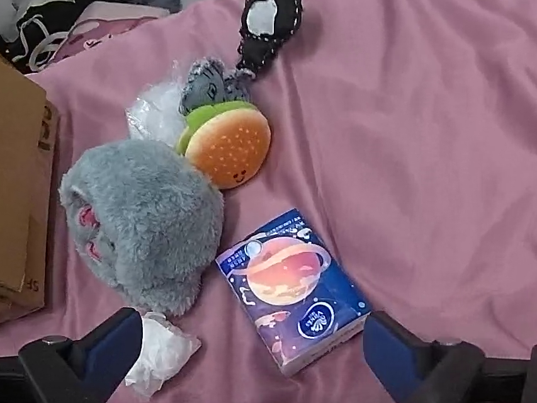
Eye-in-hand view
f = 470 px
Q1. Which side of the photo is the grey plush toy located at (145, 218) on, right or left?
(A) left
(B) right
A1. A

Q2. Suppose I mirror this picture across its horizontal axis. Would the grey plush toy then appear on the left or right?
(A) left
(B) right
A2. A

